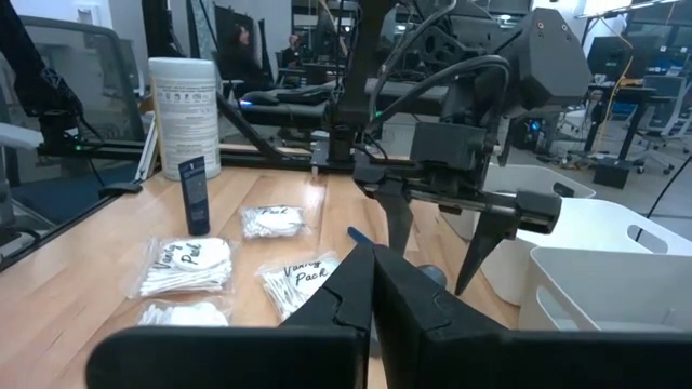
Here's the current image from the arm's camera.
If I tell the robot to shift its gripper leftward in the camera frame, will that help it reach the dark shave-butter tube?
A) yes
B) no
A
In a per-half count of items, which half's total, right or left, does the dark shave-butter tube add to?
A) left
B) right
A
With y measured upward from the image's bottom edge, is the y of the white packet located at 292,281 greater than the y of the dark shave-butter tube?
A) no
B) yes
A
